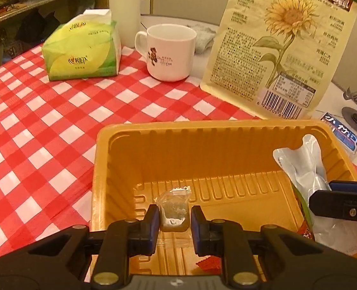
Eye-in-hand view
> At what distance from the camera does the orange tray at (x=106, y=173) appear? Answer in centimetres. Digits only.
19.6
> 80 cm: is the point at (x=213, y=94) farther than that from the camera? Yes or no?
No
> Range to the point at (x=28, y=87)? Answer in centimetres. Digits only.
37.9
